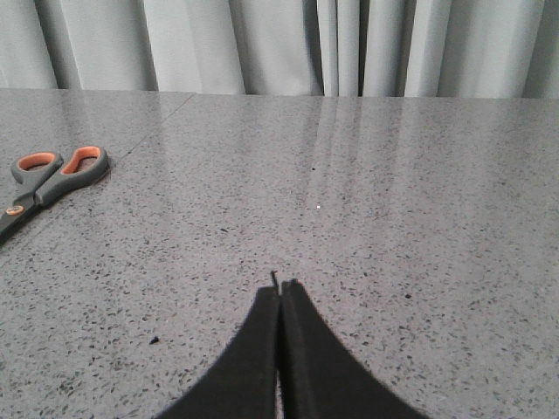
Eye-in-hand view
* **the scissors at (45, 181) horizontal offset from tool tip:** Left 7 inches
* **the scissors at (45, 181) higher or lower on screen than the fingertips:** Higher
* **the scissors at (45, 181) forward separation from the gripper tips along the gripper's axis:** 9 inches
